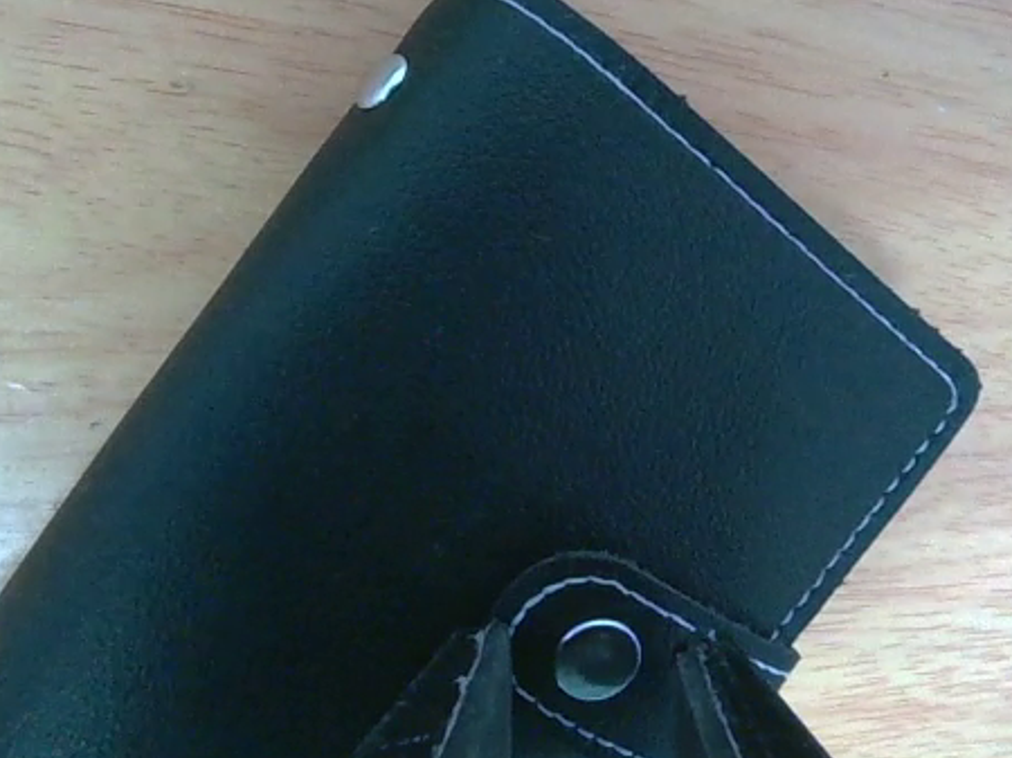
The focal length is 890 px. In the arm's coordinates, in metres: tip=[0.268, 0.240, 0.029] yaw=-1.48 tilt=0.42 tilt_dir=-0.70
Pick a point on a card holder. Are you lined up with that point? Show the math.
Card holder: at (480, 392)
Going straight down, the gripper lands at: (590, 676)
Offset right in the picture ≈ -0.011 m
Offset up in the picture ≈ 0.031 m
Picture right, in the arm's axes = (cos(yaw), sin(yaw)) = (cos(-1.48), sin(-1.48)) = (0.091, -0.996)
Picture up, in the arm's axes = (-sin(yaw), cos(yaw)) = (0.996, 0.091)
Move = offset right × picture right + offset up × picture up = -0.011 × (0.091, -0.996) + 0.031 × (0.996, 0.091) = (0.030, 0.014) m
Goal = tip + move = (0.268, 0.240) + (0.030, 0.014) = (0.298, 0.254) m
Length of the move = √(0.030² + 0.014²) = 0.033 m
Lined up (within 0.02 m)? 0.033 ≥ 0.02, so no
